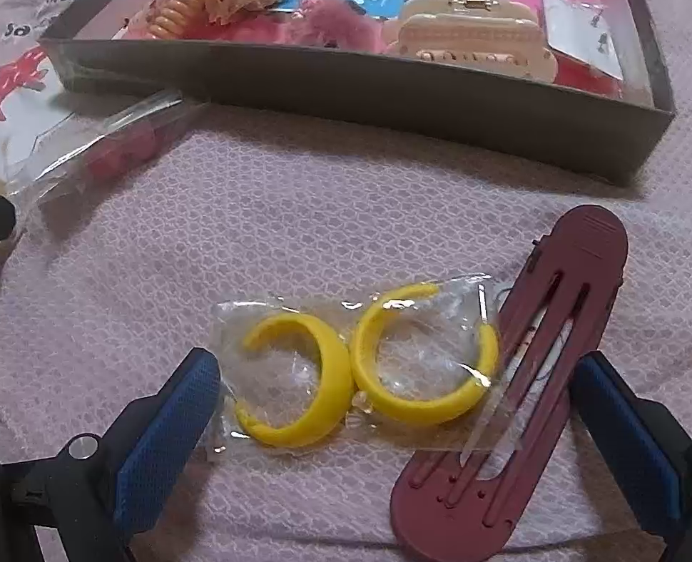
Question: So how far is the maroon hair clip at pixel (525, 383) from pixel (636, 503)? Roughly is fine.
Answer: Approximately 43 millimeters.

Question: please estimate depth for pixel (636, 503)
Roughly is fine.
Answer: Approximately 66 millimeters.

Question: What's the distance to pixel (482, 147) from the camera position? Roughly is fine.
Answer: Approximately 151 millimeters.

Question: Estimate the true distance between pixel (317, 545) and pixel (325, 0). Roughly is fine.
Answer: Approximately 187 millimeters.

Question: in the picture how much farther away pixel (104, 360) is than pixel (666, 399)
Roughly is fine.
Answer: Approximately 27 millimeters.

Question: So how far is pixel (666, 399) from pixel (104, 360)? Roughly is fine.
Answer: Approximately 175 millimeters.

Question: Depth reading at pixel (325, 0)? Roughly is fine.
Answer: Approximately 150 millimeters.

